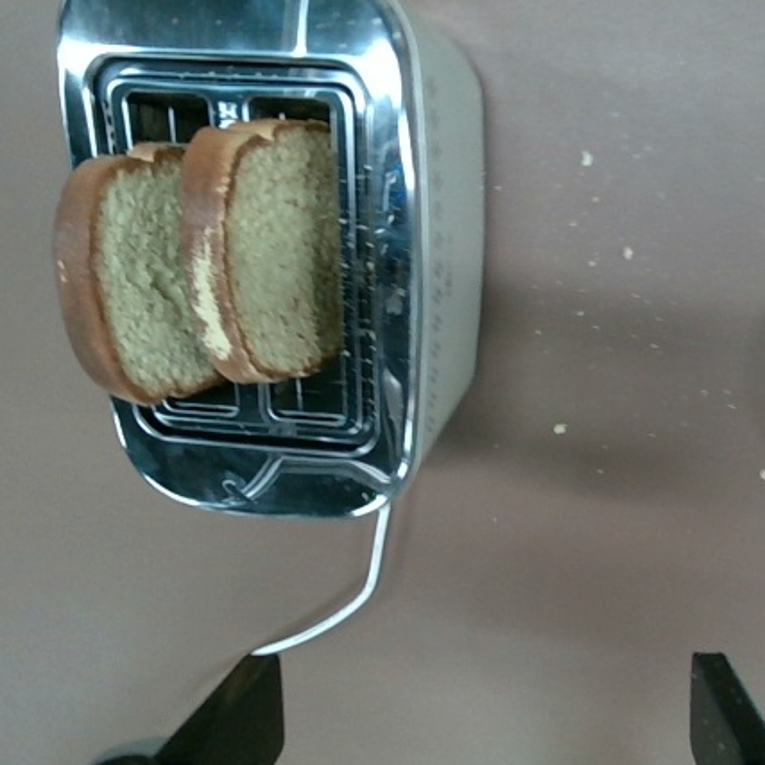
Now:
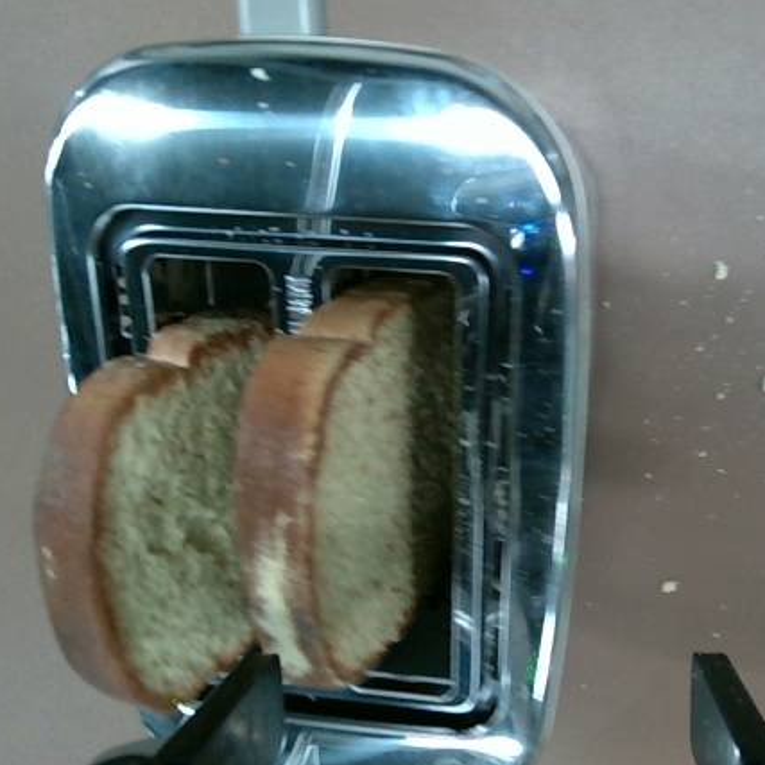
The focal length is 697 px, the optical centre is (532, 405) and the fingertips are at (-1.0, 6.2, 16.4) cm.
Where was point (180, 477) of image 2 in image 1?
[148, 237]
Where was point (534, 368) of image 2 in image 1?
[386, 165]
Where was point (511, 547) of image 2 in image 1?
[378, 299]
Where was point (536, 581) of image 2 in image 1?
[396, 324]
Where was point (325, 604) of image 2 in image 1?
[239, 302]
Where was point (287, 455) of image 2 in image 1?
[210, 189]
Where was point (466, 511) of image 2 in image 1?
[346, 272]
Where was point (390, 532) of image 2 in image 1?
[295, 289]
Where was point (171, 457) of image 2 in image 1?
[141, 221]
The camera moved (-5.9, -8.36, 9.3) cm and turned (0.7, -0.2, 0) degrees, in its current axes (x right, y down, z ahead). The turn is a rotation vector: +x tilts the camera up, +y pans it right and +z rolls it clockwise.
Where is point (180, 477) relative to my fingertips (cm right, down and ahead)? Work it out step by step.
Match in image 1: (148, 237)
Lens distortion: small
With the camera's turn undone = (148, 237) rotated by (-0.7, 0.2, 0) degrees = (152, 246)
Parallax in y = 246 - 477 = -231 px
Pixels from centre = 246 - 405 = -159 px
Depth = (focal length * move down - pixels from centre * move ahead) / parallax = (697 * (-8.36) - (-159) * 9.3) / (-231) = (-5826.92 - (-1478.7)) / (-231) = -4348.22 / (-231) = 18.8 cm
Right of the camera = (x - centre x) * depth / focal length = (180 - 532) * 18.8 / 697 = -9.5 cm
Down from the camera = (y - centre y) * depth / focal length = (477 - 405) * 18.8 / 697 = 1.9 cm
From the fingertips = (right, down, depth) - fingertips = (-9.5, 1.9, 18.8) - (-1.0, 6.2, 16.4) = (-8.5, -4.3, 2.4) cm
Between the fingers? no
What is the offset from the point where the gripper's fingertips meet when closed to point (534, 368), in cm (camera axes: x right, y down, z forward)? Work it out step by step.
Match in image 1: (386, 165)
Lens distortion: small
With the camera's turn undone = (386, 165) rotated by (-0.7, 0.2, 0) degrees = (389, 175)
Parallax in y = 175 - 368 = -193 px
Pixels from centre = 175 - 405 = -230 px
Depth = (focal length * move down - pixels from centre * move ahead) / parallax = (697 * (-8.36) - (-230) * 9.3) / (-193) = (-5826.92 - (-2139)) / (-193) = -3687.92 / (-193) = 19.1 cm
Right of the camera = (x - centre x) * depth / focal length = (534 - 532) * 19.1 / 697 = 0.1 cm
Down from the camera = (y - centre y) * depth / focal length = (368 - 405) * 19.1 / 697 = -1.0 cm
From the fingertips = (right, down, depth) - fingertips = (0.1, -1.0, 19.1) - (-1.0, 6.2, 16.4) = (1.1, -7.2, 2.7) cm
Between the fingers? no
